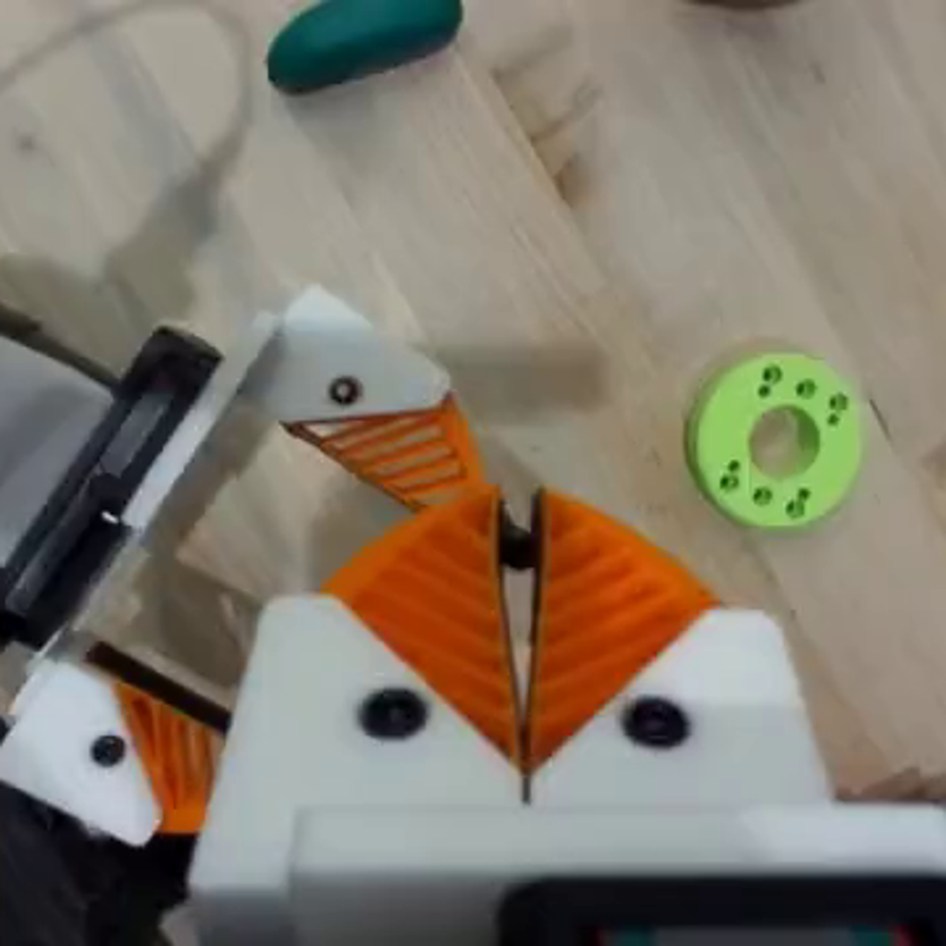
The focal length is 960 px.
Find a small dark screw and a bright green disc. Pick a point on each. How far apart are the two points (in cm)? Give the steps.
Small dark screw: pixel (106, 747), depth ≈ 29.0 cm
Bright green disc: pixel (779, 379), depth ≈ 47.4 cm
Gap in the image plane ≈ 28.6 cm
Depth gap = 47.4 − 29.0 = 18.4 cm
Total distance = √(gap in the image plane² + depth gap²) = √(28.6² + 18.4²) = 34.0 cm
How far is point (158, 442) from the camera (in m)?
0.26
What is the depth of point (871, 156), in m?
0.49
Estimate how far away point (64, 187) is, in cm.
43.5
